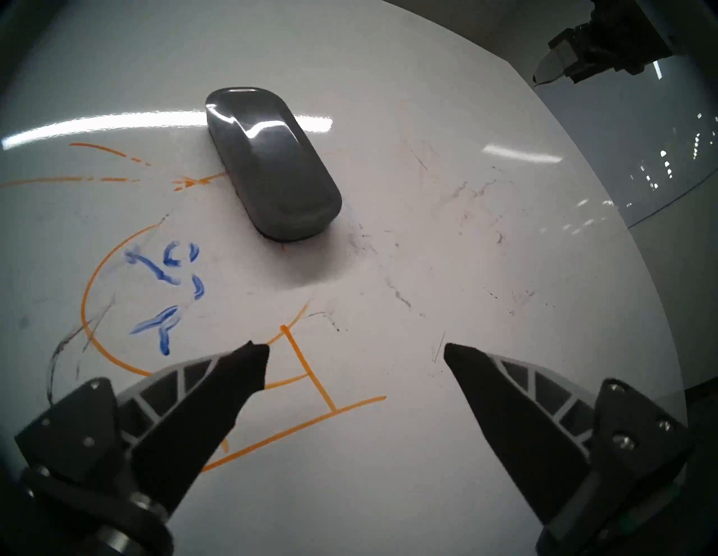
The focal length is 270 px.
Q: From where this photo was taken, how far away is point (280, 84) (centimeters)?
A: Roughly 23.4 centimetres
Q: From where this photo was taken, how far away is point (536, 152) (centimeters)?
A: Roughly 45.5 centimetres
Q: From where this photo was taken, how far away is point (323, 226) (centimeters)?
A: Roughly 16.9 centimetres
